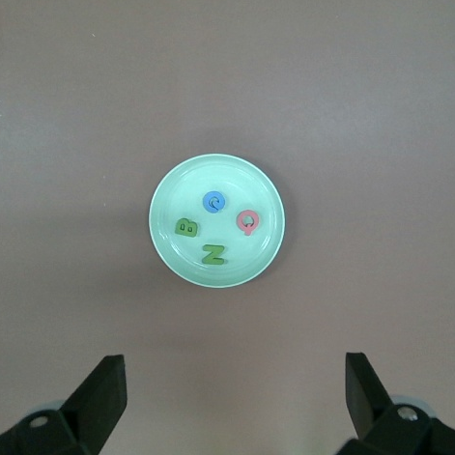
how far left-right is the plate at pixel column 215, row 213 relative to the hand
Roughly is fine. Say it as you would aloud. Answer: Five centimetres to the left.
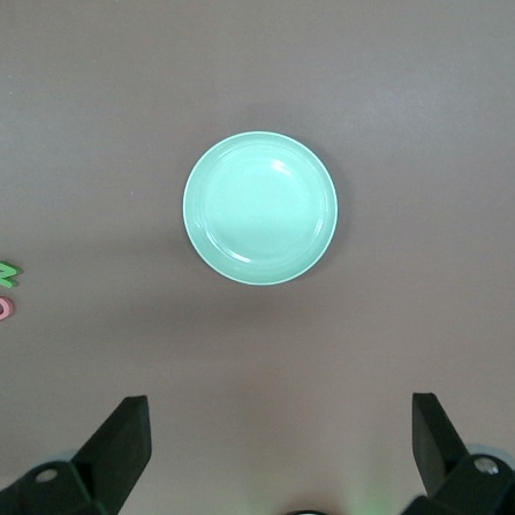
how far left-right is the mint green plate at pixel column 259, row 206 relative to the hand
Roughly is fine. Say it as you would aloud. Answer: Five centimetres to the left.
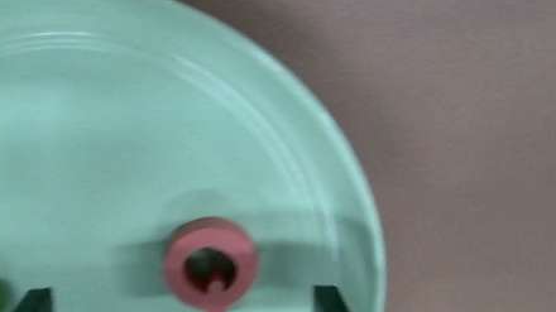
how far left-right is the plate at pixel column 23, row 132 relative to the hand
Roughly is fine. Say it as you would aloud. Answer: Five centimetres to the left.
